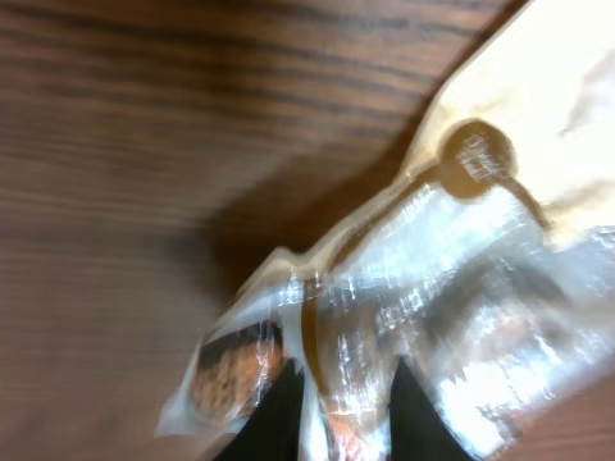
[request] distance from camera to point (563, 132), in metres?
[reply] Roughly 0.114m.
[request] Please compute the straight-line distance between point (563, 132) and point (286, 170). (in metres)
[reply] Best guess: 0.080m.
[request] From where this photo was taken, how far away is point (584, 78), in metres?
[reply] It's 0.106m away.
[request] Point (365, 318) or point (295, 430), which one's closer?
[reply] Closer: point (295, 430)
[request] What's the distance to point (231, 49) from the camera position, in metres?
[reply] 0.101m from the camera.
